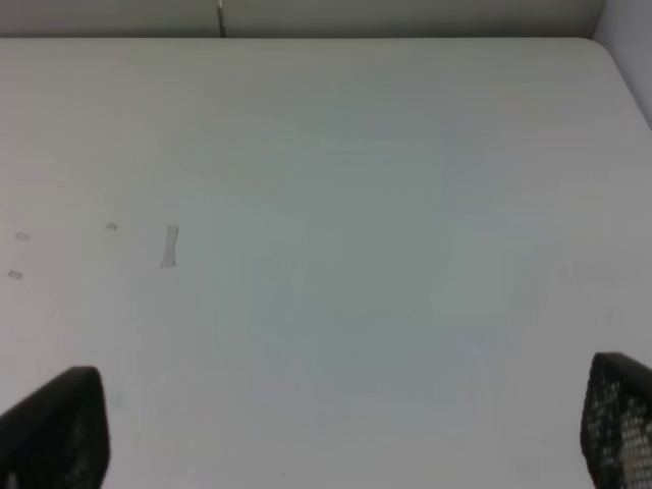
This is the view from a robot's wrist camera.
Report the depth value at the spot at (288, 196).
A: 30.4 inches
B: 20.2 inches
B: 20.2 inches

Using depth, how far is the spot at (567, 289) from the spot at (467, 208)?
A: 1.0 inches
B: 4.0 inches
C: 2.0 inches
D: 0.5 inches
B: 4.0 inches

I need to know: is the spot at (327, 389) over 30 inches from the camera?
A: Yes
B: No
B: No

